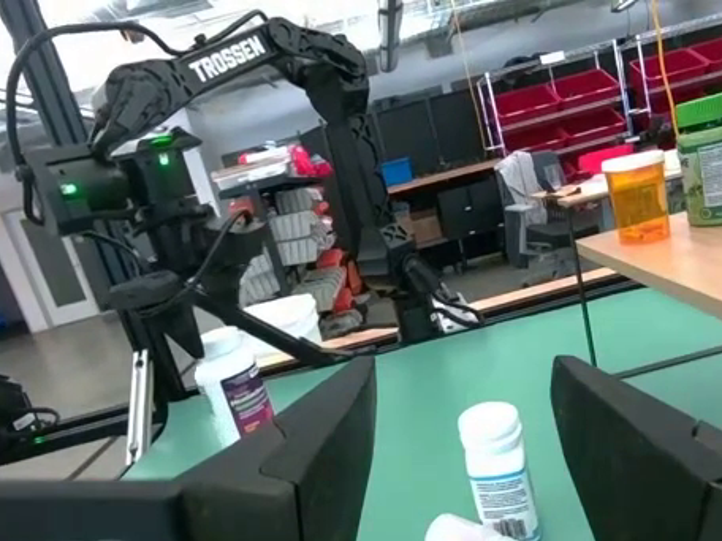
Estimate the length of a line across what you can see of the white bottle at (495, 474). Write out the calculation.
Actual size ≈ 3.4 cm
Endpoints: (471, 479), (525, 470)
Size in the image = √((525 − 471)² + (479 − 470)²) = 55 px
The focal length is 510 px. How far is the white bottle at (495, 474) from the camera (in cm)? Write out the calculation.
Depth = focal length × actual size ÷ size in the image = 510 × 3.4 ÷ 55 = 31.5 cm
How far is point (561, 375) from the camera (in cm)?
10.0
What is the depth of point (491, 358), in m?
0.62
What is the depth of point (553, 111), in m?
3.92
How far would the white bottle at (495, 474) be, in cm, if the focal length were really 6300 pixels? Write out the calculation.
Depth = focal length × actual size ÷ size in the image = 6300 × 3.4 ÷ 55 = 389.5 cm
